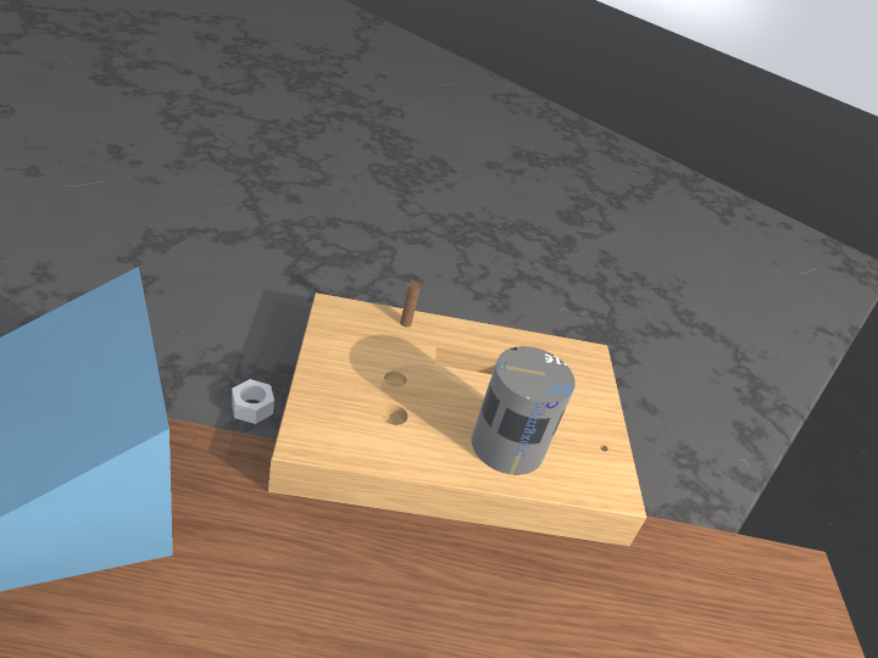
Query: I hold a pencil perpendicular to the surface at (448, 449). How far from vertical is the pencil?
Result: 0 deg
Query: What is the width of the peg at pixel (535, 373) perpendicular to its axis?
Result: 37 millimetres
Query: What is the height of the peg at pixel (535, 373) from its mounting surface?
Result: 49 millimetres
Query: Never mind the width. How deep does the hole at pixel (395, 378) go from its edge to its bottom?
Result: 4 millimetres
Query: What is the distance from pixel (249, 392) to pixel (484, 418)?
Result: 124 millimetres
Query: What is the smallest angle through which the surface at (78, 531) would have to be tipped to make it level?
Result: 90 deg
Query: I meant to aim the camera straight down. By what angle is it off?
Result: 52 deg
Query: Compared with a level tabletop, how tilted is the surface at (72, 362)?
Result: 30 deg
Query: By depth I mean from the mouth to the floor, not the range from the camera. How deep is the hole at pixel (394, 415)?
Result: 7 millimetres
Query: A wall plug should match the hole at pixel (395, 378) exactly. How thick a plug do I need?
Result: 12 millimetres
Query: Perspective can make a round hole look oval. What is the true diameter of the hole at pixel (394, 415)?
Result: 13 millimetres
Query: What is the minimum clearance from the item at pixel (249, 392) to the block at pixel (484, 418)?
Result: 7 millimetres
